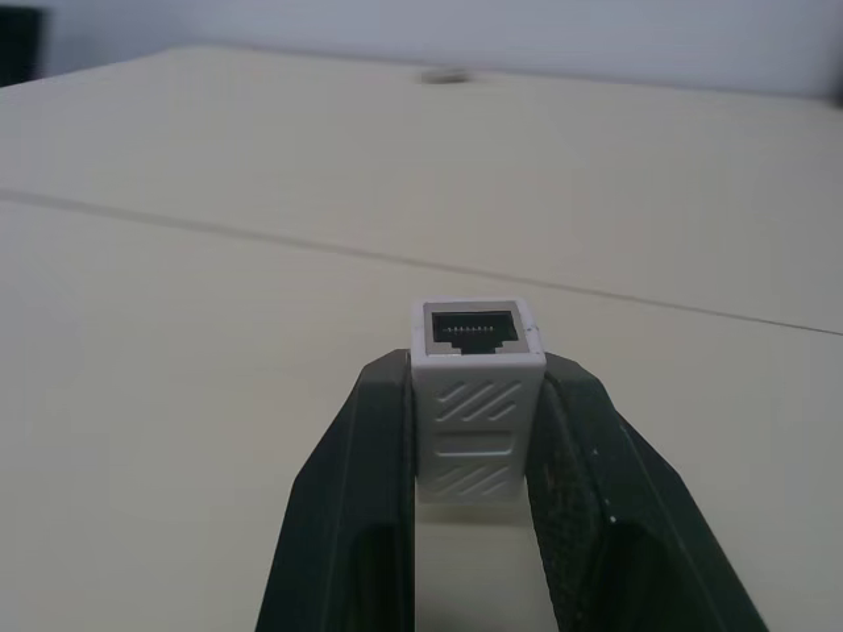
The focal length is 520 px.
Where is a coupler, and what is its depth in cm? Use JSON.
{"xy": [477, 383], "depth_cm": 7.9}
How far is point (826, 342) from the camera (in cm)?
16.8
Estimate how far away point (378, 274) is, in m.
0.194
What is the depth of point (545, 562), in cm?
7.5
